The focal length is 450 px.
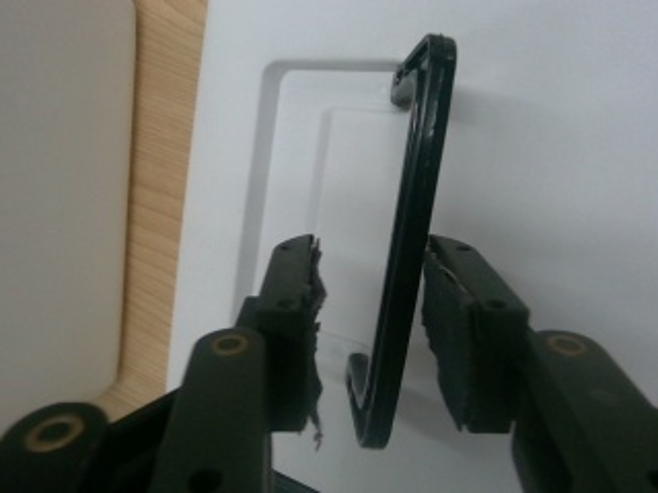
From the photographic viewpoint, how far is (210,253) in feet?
0.596

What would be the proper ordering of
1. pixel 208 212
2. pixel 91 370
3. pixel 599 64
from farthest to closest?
pixel 91 370, pixel 208 212, pixel 599 64

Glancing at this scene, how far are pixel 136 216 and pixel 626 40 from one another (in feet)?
0.733

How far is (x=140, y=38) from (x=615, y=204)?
8.99 inches

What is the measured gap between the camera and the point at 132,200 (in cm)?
24.0

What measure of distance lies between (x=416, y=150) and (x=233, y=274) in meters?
0.103

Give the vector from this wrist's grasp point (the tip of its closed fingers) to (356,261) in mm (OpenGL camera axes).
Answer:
(0, 1, -44)

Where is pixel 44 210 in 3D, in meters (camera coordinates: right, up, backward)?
(-0.125, 0.016, -0.196)

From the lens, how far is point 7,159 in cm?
17.9

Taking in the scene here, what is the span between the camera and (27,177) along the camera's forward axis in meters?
0.187

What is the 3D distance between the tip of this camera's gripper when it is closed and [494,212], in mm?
53

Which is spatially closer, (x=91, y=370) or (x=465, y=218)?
(x=465, y=218)

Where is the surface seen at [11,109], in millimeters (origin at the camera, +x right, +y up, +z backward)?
(-127, 55, -178)

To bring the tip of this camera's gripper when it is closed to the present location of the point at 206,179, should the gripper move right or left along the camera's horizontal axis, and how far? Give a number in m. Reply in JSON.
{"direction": "left", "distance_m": 0.059}

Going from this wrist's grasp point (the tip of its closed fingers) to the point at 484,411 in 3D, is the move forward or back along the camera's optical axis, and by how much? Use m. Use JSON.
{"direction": "back", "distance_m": 0.034}

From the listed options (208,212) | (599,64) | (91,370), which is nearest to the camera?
(599,64)

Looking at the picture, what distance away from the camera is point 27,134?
185mm

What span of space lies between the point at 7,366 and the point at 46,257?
0.162 ft

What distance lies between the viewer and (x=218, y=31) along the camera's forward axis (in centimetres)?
17.3

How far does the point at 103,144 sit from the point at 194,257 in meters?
0.083

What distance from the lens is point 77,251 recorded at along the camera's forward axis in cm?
21.4

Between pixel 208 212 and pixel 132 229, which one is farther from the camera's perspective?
pixel 132 229

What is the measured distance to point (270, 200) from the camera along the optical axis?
17.3 cm

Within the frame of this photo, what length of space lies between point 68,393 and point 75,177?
0.352 feet

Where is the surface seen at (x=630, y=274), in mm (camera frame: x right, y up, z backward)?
(86, -8, -126)

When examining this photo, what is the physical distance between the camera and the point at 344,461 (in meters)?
0.162

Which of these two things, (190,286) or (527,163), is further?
(190,286)
